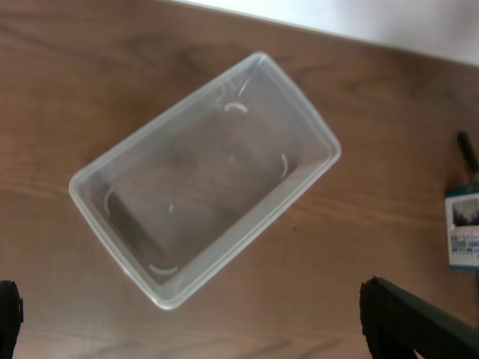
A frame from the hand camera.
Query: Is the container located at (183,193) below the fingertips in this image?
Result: no
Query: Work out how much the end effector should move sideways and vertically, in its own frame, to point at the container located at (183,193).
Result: 3.1 cm left; 15.8 cm down
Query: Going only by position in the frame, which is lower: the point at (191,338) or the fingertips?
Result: the point at (191,338)
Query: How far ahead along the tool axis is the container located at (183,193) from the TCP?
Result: 35.2 cm
